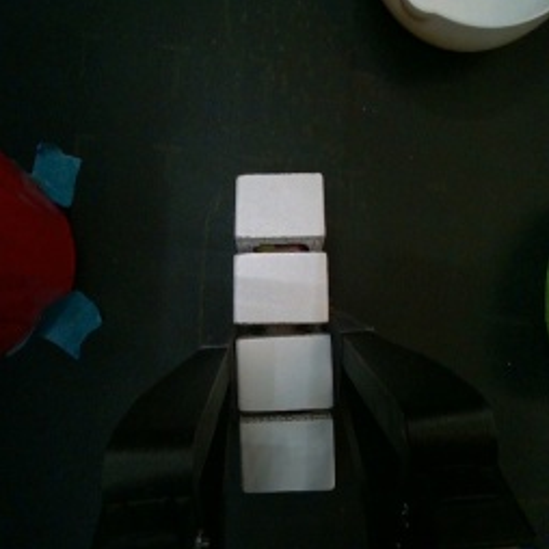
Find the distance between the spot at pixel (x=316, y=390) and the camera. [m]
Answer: 0.126 m
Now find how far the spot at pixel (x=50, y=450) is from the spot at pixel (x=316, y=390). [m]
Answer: 0.141 m
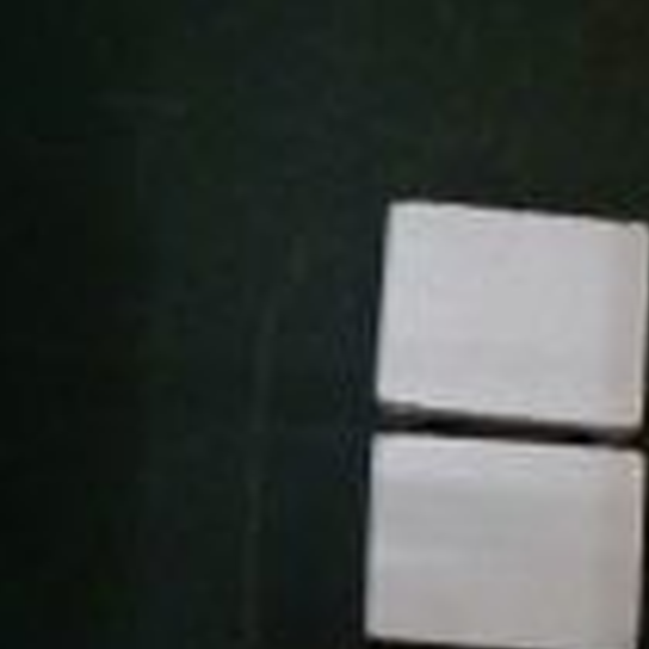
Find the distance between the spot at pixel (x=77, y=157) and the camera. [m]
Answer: 0.177 m
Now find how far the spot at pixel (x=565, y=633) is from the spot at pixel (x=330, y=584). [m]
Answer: 0.049 m
